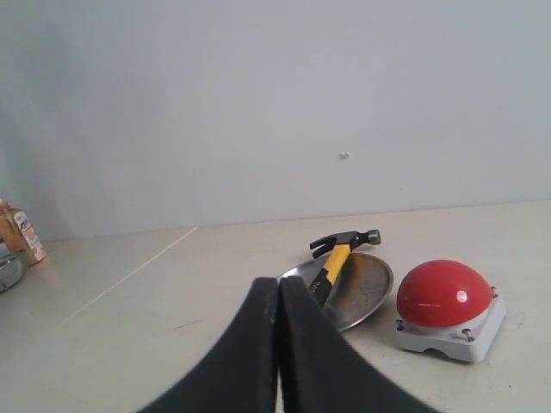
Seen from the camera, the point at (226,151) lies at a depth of 93 cm.
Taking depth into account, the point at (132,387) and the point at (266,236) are 41 cm apart.
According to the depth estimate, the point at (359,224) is 79 cm from the camera.
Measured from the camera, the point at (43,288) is 113 cm away.
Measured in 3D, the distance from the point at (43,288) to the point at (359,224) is 86 cm.
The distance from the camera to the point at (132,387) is 57 cm.
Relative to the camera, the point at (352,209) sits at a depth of 84 cm.
